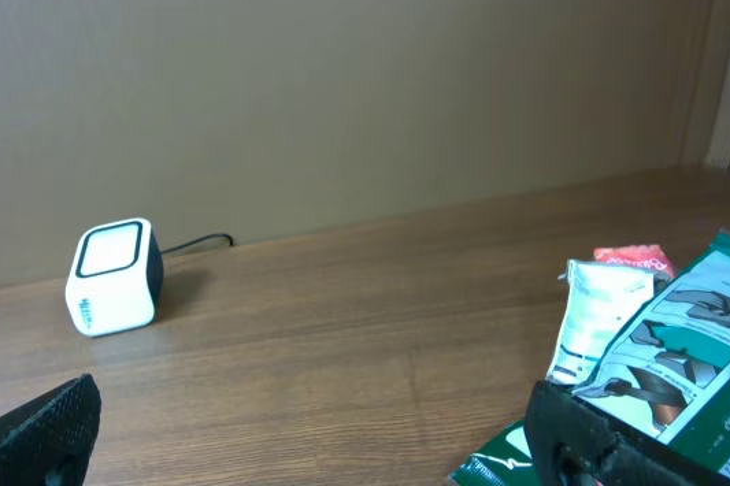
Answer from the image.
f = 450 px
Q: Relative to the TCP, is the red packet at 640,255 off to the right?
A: Yes.
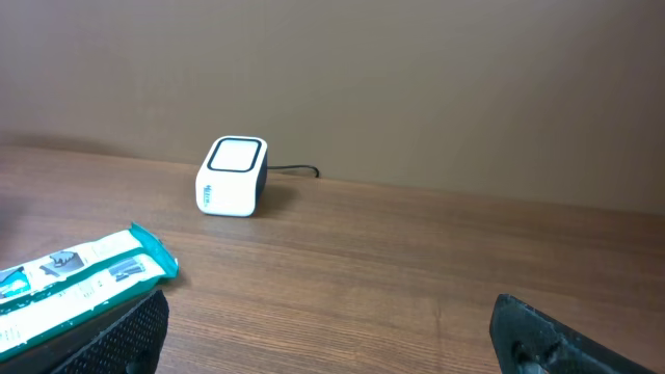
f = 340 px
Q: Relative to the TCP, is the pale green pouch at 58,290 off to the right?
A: No.
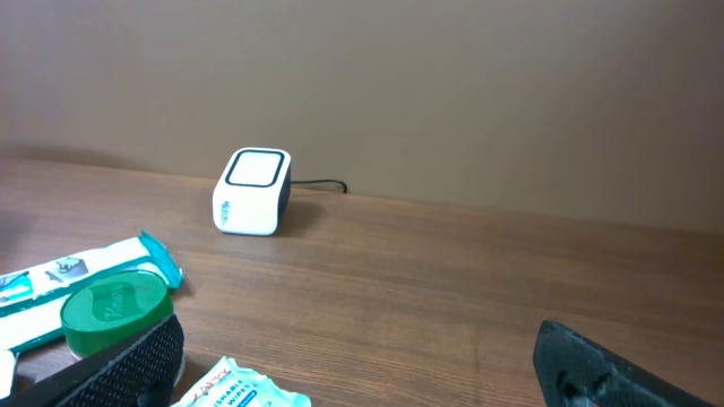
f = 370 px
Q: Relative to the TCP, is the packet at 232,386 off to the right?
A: No.
